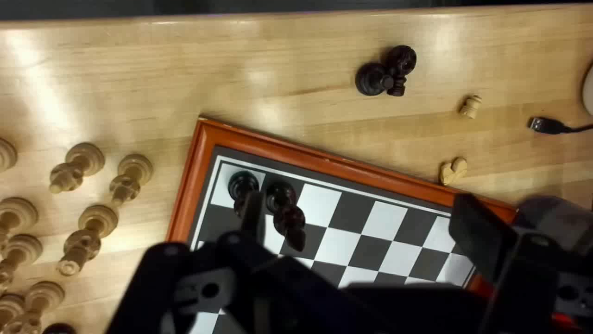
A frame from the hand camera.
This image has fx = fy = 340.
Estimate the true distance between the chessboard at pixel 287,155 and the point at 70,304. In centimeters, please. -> 25.4
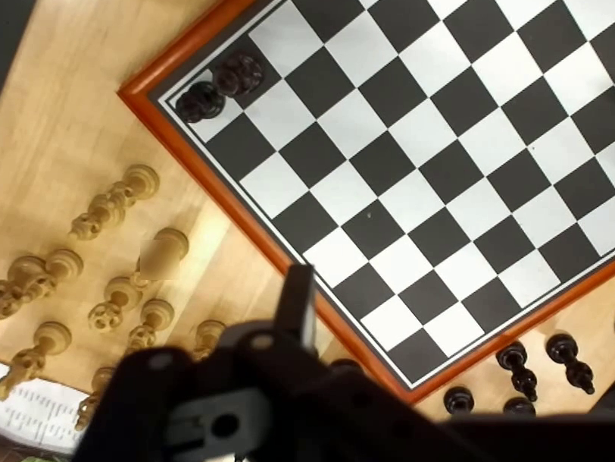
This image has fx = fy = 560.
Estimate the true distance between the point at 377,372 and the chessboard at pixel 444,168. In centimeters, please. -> 19.6
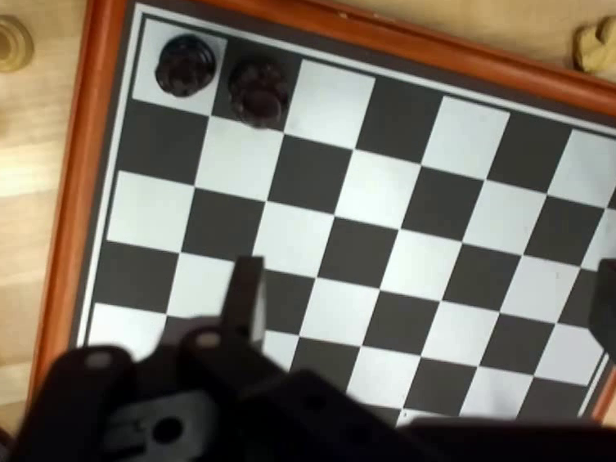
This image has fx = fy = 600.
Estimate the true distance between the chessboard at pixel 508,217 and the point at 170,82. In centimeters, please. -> 21.2
